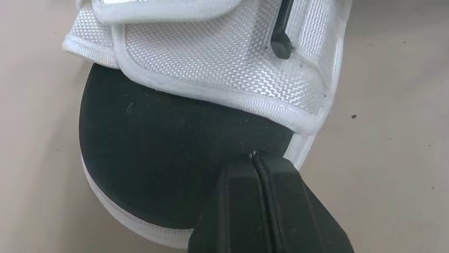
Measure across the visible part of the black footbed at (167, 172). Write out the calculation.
True size ~ 3.9 cm
Endpoints: (151, 223), (192, 99)
Apparent size = sqrt((192 - 151)**2 + (223 - 99)**2) = 131 px
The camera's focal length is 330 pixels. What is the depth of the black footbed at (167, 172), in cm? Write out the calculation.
Depth = focal length * true size / apparent size = 330 * 3.9 / 131 = 9.8 cm
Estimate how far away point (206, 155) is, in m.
0.10
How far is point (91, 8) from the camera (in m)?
0.11
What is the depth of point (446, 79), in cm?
11.4
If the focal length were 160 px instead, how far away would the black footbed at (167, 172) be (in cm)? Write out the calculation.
Depth = focal length * true size / apparent size = 160 * 3.9 / 131 = 4.8 cm
